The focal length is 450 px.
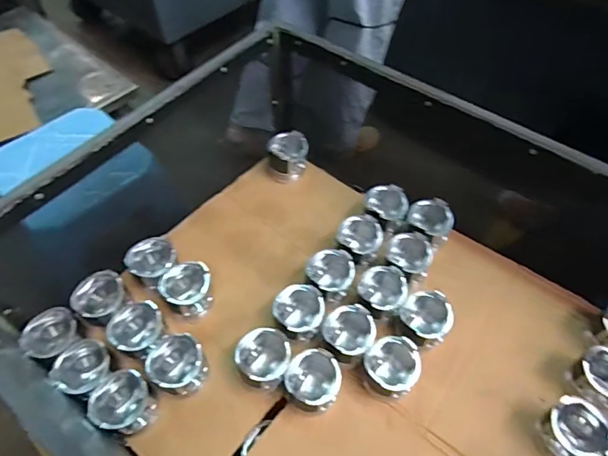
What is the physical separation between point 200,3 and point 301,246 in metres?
1.141

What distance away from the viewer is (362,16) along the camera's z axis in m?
1.052

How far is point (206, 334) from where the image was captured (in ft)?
2.576

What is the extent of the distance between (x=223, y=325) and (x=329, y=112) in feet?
2.290

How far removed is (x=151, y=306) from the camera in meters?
0.734

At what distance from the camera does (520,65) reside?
1.275 m

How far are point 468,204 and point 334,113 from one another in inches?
23.32

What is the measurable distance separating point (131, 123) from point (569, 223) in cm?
106.9

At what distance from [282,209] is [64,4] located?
1.809 meters

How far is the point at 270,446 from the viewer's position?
68.8cm

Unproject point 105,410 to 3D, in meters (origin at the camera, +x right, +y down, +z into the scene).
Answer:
(-0.299, 0.276, 0.677)

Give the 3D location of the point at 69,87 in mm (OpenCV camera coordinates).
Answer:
(-798, -480, 1531)

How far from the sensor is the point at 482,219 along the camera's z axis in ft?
4.892

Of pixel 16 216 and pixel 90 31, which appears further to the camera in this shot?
pixel 90 31

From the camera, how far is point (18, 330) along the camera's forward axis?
0.727m

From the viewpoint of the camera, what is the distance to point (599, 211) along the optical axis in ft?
3.519

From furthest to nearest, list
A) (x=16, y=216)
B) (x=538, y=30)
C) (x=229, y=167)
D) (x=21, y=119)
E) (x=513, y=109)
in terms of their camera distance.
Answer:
(x=21, y=119) → (x=229, y=167) → (x=513, y=109) → (x=538, y=30) → (x=16, y=216)

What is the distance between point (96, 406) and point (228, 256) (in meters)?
0.353

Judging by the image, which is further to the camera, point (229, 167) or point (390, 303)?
point (229, 167)

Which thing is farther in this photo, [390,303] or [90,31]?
[90,31]

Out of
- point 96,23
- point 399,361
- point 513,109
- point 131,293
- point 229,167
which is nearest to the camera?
point 399,361

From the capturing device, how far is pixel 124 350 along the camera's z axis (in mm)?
697

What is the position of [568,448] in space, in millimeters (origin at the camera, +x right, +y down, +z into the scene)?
(373, 311, 634)
